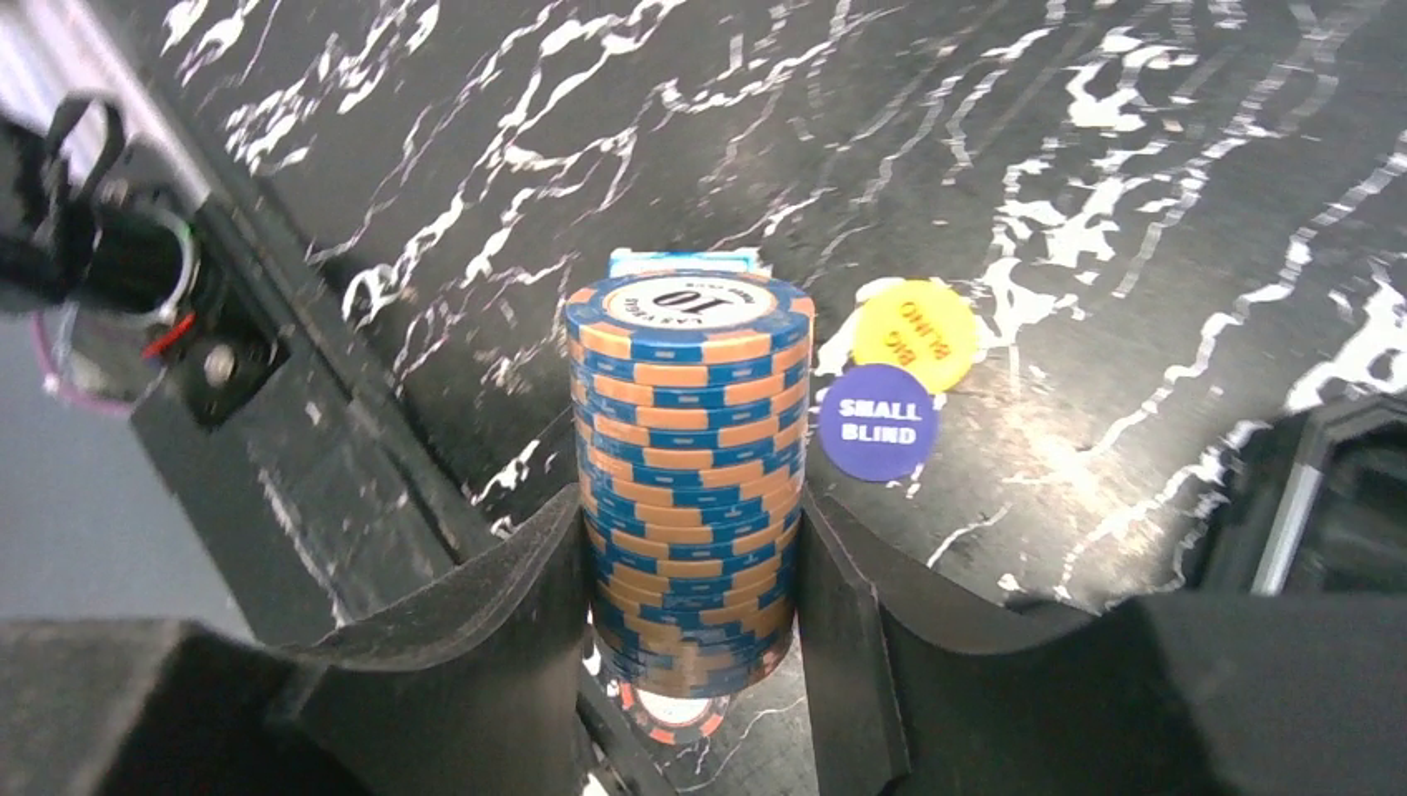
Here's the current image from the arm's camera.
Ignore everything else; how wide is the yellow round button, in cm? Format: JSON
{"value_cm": 4.8}
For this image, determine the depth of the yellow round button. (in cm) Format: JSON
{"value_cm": 29.2}
